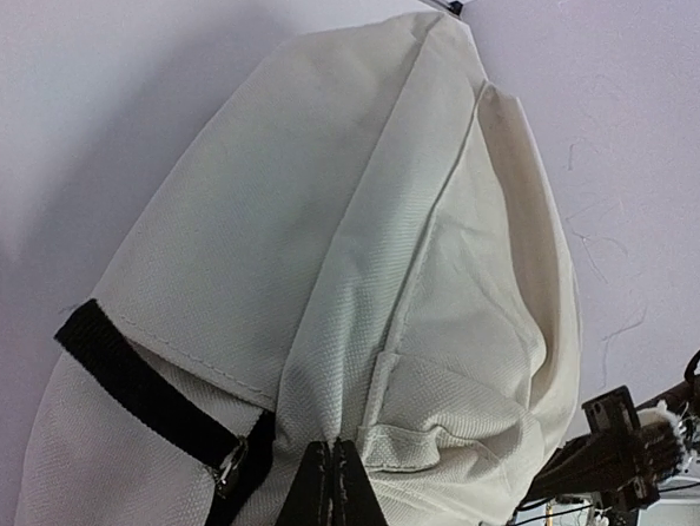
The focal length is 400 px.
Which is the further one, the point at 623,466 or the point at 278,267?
the point at 623,466

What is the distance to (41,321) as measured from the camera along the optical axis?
12.6cm

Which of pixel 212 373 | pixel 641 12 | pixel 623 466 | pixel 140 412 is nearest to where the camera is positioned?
pixel 140 412

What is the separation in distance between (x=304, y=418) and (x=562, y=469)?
24.5cm

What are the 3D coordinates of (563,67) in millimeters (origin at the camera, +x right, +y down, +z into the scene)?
(355, -316, 543)

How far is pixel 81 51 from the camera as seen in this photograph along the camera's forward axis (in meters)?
0.137

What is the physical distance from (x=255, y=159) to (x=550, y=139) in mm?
608

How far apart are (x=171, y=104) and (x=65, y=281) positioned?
0.329ft

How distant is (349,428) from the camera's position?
4.08 inches

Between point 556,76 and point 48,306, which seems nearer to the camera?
point 48,306

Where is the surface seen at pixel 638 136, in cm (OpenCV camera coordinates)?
(46.7, -19.8, 51.1)

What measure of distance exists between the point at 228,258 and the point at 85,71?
11.6cm

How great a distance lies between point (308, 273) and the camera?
14.0 centimetres

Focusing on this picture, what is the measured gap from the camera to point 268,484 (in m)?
0.092

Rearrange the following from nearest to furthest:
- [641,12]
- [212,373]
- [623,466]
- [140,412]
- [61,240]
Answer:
[140,412] → [212,373] → [61,240] → [623,466] → [641,12]

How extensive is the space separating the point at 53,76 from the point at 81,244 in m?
0.077

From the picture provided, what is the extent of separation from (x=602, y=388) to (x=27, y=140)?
2.964 feet

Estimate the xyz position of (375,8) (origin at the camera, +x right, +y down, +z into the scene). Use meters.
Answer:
(0.026, -0.244, 0.334)

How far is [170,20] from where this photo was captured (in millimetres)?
174

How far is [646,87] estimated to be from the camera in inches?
18.70

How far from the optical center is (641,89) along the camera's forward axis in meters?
0.480

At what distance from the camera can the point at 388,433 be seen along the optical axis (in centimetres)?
10.6

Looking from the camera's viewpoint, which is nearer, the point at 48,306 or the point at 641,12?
the point at 48,306
